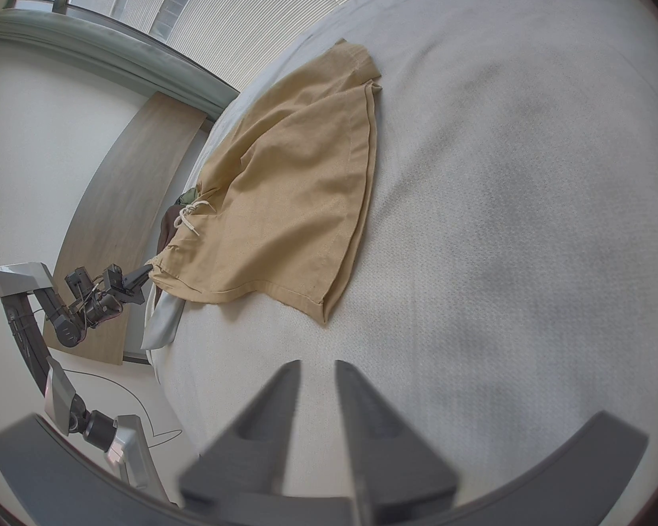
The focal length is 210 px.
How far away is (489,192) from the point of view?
8.9 cm

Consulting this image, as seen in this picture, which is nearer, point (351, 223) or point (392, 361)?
point (392, 361)

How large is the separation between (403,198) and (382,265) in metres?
0.04

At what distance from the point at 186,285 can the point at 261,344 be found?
0.836 feet

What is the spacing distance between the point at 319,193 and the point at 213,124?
148.3 cm

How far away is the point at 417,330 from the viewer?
0.10m

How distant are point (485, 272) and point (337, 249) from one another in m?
0.09

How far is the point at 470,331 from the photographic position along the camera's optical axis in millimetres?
82

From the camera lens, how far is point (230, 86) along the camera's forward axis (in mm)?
905

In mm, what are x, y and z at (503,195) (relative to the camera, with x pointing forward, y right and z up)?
(83, 89, 33)

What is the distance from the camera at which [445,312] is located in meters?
0.09

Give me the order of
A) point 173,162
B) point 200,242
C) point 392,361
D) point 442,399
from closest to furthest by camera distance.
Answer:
point 442,399 → point 392,361 → point 200,242 → point 173,162

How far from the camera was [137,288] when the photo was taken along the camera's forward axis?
0.36 meters

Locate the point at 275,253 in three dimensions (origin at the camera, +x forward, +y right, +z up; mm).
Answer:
(188, -50, 9)

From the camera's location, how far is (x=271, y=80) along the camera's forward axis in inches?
18.56

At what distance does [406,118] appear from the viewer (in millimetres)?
134

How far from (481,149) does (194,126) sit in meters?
1.50

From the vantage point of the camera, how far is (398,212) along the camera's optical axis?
0.405 feet

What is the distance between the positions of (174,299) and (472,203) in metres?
0.52

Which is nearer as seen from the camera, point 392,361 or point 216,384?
point 392,361

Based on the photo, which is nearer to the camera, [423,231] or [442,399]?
[442,399]

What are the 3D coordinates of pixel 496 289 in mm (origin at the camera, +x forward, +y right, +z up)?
(79, 76, -13)

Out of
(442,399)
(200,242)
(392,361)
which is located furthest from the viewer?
(200,242)
